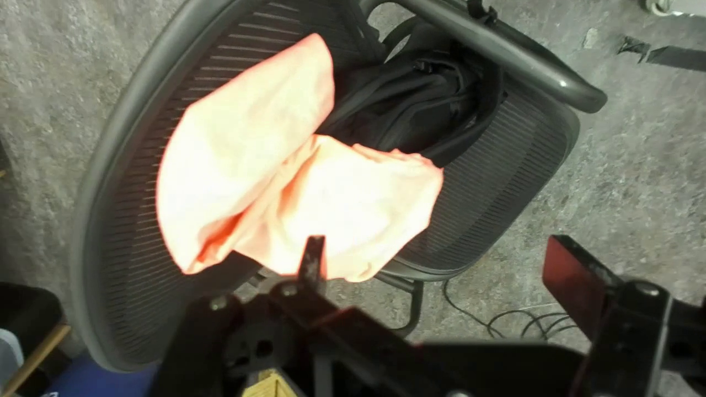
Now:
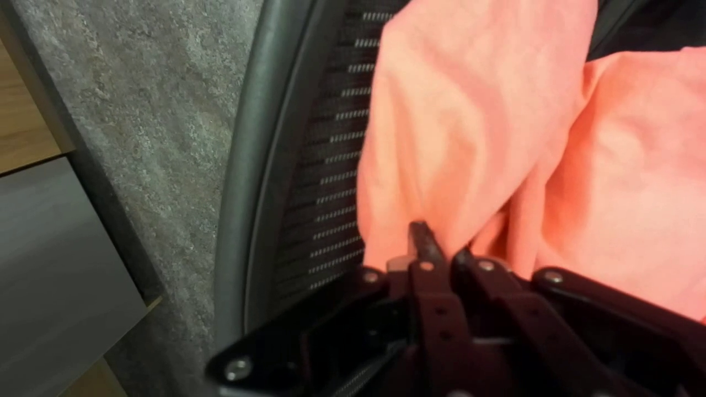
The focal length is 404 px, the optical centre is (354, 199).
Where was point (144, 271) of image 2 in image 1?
out of view
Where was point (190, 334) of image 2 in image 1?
[32, 215]
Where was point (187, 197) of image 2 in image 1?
[53, 78]
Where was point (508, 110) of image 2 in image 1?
[247, 157]
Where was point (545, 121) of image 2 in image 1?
[266, 165]
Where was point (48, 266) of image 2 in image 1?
out of view
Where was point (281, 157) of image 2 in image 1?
[126, 152]
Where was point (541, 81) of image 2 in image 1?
[271, 145]
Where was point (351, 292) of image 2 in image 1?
on the gripper
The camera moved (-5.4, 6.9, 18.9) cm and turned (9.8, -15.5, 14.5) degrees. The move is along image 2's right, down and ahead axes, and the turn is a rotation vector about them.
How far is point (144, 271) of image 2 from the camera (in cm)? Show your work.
In image 1: out of view, so can't triangulate
Depth ≈ 163.3 cm
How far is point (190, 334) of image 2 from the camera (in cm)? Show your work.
In image 1: (32, 215)
Lens distortion: small
Without the rotation = (32, 215) rotated by (-9.8, 15.5, -14.5) degrees = (194, 336)
Disparity in x = 194 - 190 = 4 px, too small to triangulate
Depth ≈ 172.2 cm
